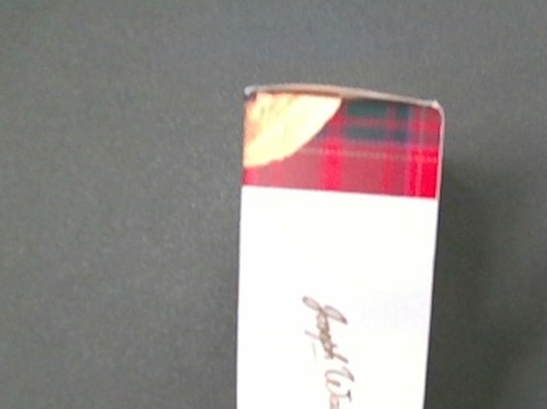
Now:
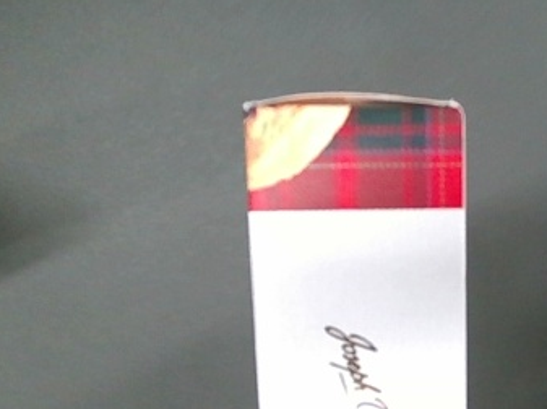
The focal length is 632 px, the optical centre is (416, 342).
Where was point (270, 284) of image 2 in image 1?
moved
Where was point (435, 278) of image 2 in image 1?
moved
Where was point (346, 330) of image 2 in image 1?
moved
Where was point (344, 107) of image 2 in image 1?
moved
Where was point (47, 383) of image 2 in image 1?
out of view
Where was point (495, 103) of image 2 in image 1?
out of view
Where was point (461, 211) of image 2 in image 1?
moved
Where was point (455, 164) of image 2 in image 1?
moved
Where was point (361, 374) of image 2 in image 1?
moved
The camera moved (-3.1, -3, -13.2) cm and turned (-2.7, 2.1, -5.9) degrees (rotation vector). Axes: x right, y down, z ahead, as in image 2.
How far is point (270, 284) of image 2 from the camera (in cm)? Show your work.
Same point in image 1: it moved, so can't triangulate
Depth ≈ 10.9 cm
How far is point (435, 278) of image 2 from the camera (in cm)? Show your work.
Same point in image 1: it moved, so can't triangulate
Depth ≈ 10.9 cm
